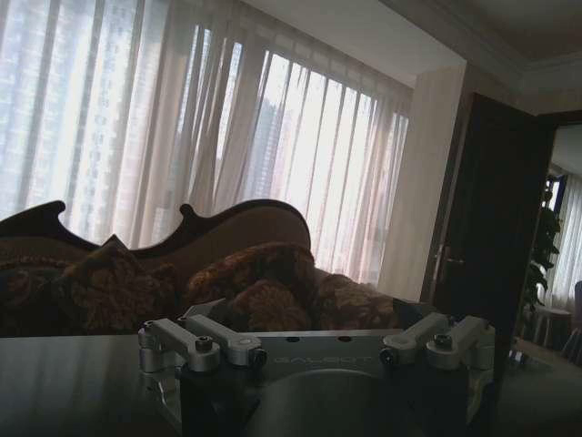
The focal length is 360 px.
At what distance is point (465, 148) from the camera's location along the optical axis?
2.257 m

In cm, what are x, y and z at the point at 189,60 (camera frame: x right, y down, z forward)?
(-65.7, -103.5, 227.9)

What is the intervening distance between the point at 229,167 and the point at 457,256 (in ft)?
5.424

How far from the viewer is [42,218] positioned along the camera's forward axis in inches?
58.32

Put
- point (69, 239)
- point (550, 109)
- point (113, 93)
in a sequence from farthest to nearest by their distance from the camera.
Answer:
1. point (550, 109)
2. point (113, 93)
3. point (69, 239)

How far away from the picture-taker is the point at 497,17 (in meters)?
2.210

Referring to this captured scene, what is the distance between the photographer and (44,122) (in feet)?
6.298

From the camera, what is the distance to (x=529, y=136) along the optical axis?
8.077ft

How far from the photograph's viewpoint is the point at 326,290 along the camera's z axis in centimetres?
182.4

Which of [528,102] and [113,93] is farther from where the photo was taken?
[528,102]

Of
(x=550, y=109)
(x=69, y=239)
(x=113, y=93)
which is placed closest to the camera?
(x=69, y=239)

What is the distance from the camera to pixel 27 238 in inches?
56.74

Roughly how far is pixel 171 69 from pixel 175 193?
77.3 cm

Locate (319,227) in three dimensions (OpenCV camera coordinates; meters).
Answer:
(0.228, 0.036, 3.013)

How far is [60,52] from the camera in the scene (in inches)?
75.52

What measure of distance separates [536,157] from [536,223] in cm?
47.1

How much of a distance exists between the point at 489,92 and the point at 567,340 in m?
2.705

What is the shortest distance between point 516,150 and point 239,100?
1938 millimetres

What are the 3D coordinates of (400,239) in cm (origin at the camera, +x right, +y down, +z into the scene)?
(79.2, 12.5, 262.8)

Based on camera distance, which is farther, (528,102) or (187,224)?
(528,102)

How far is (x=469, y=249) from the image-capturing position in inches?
93.11

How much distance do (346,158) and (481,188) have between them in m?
1.115
